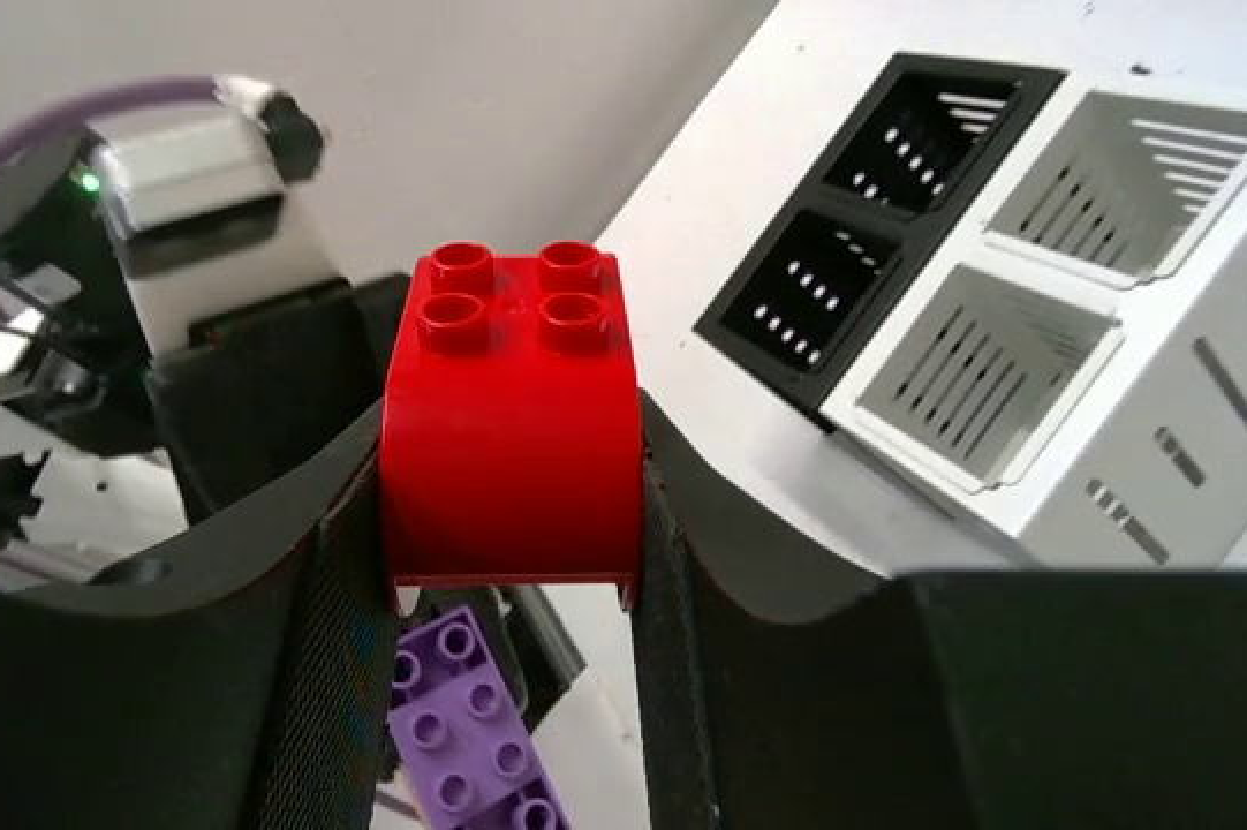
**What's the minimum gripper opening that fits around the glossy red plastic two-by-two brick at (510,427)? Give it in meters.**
0.031

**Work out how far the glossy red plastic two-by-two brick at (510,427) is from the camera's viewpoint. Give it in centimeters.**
11.0

